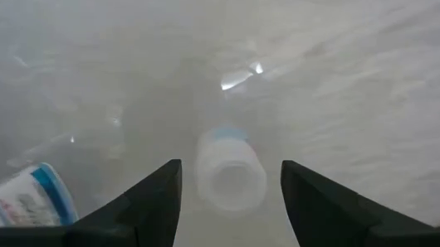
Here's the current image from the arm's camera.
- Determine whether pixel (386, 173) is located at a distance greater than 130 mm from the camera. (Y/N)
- Y
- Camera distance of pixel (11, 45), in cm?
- about 16.3 cm
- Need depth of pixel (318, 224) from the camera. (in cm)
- about 7.8 cm
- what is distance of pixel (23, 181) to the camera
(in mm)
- about 149 mm
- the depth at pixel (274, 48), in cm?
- about 17.7 cm
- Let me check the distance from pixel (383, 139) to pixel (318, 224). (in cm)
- about 14.8 cm
